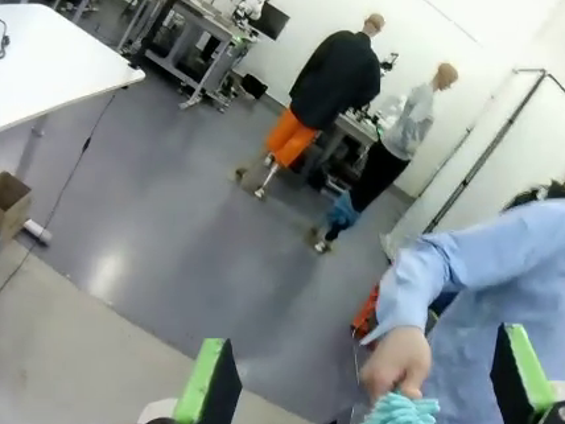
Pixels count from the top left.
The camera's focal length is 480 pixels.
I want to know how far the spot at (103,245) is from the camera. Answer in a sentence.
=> The spot at (103,245) sits 227.4 centimeters from the camera.
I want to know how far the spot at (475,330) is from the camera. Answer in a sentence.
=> The spot at (475,330) sits 80.9 centimeters from the camera.
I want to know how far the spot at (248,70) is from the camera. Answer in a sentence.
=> The spot at (248,70) sits 616.8 centimeters from the camera.
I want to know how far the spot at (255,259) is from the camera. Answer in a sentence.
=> The spot at (255,259) sits 308.4 centimeters from the camera.
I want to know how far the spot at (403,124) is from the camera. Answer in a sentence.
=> The spot at (403,124) sits 324.9 centimeters from the camera.
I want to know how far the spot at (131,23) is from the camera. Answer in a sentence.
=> The spot at (131,23) sits 478.8 centimeters from the camera.
